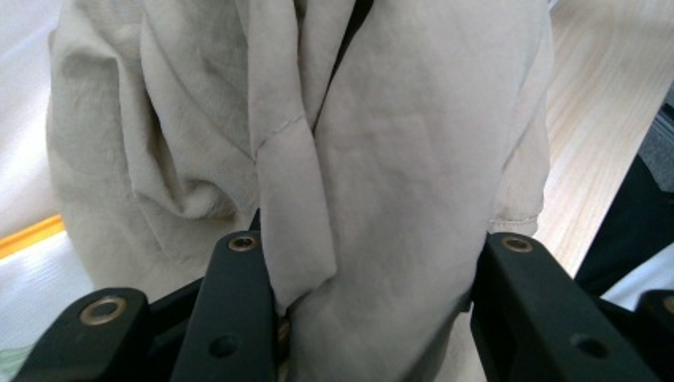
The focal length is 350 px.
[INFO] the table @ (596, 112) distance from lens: 203 mm.
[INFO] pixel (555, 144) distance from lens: 191 mm.
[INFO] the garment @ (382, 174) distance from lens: 66 mm.
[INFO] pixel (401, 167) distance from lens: 64 mm.
